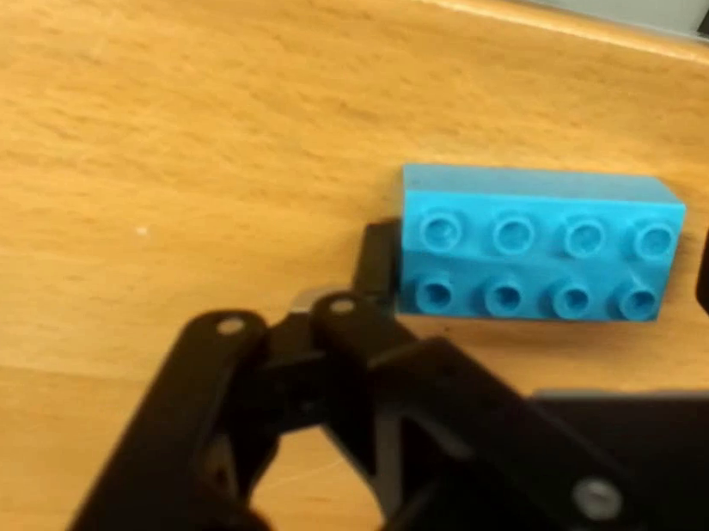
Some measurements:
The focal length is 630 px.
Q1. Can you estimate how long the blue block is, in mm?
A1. 67 mm

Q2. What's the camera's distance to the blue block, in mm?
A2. 155 mm

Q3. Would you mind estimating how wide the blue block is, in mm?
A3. 39 mm

